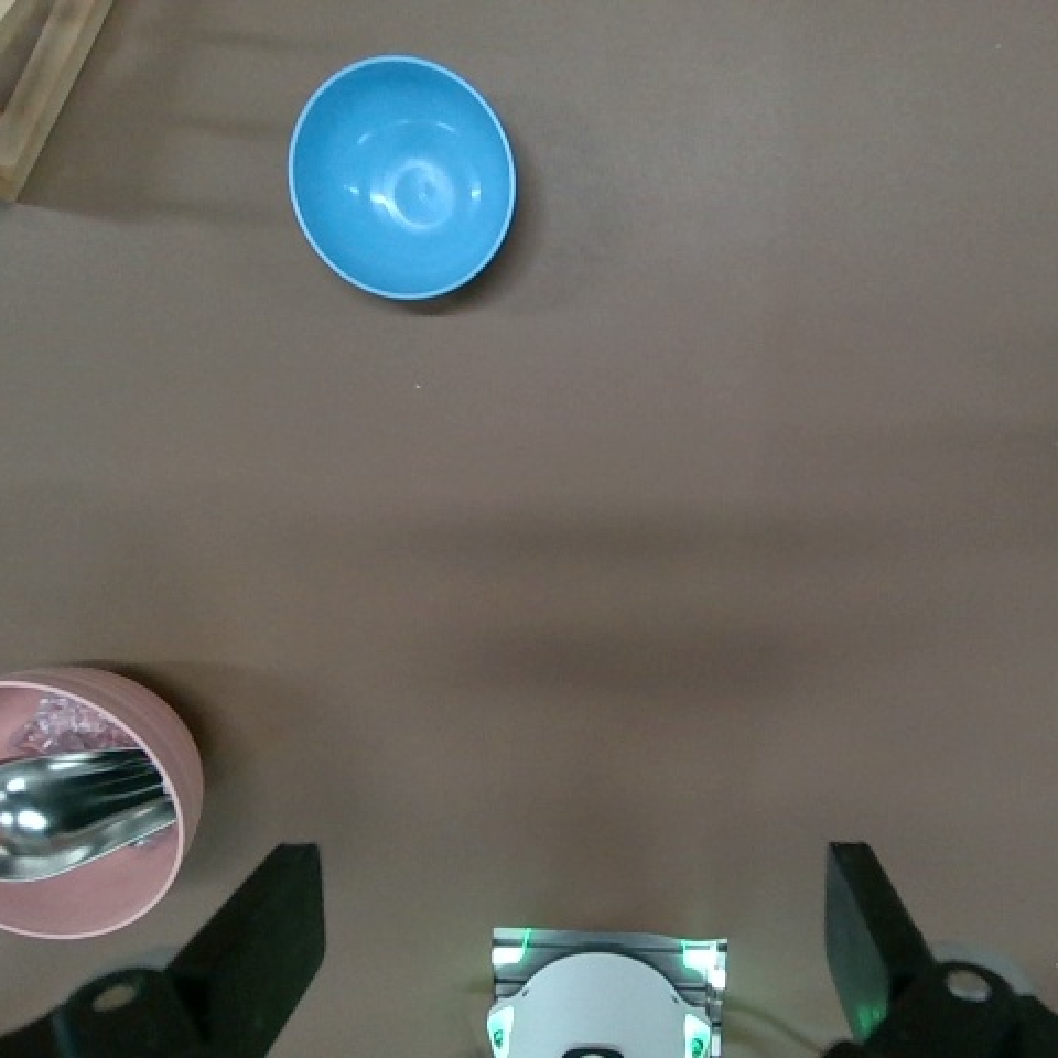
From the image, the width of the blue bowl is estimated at 0.132 m.
